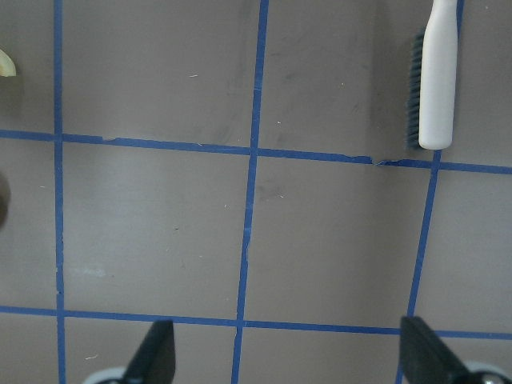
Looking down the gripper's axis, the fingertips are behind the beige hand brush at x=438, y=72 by 268 mm.
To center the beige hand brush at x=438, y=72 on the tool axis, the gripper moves 184 mm to the right and 164 mm up.
